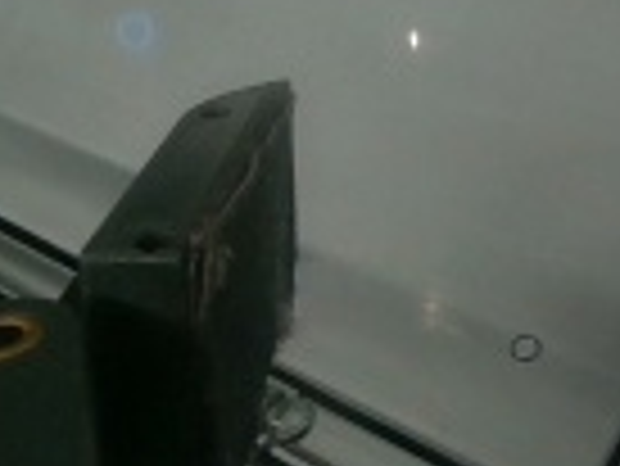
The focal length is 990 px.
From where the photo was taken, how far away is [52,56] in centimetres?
20.9

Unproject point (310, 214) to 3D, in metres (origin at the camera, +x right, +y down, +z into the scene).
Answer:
(0.000, -0.003, 0.162)

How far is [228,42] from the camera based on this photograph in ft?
0.613

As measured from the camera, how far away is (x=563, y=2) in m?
0.155

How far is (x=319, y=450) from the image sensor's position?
0.087m

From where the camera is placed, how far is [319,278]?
0.156 metres

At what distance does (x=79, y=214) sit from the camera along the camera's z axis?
0.184m

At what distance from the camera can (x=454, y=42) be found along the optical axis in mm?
162

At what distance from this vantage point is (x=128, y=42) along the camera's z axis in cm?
20.0

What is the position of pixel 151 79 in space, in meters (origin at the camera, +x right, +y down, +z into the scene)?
(-0.030, -0.030, 0.192)

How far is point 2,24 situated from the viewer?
0.727 ft

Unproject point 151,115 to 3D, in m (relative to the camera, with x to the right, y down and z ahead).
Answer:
(-0.029, -0.022, 0.188)
